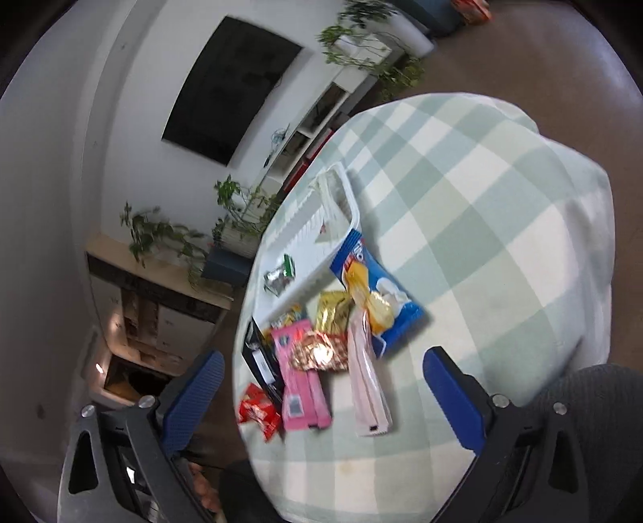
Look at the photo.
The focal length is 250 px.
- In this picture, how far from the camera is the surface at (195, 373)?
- 8.1 cm.
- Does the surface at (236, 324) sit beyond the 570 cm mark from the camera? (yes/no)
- No.
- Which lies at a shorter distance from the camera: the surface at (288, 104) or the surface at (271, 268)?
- The surface at (271, 268).
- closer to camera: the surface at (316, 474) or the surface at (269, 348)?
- The surface at (316, 474).
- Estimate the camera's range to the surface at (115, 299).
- 264.6 cm.
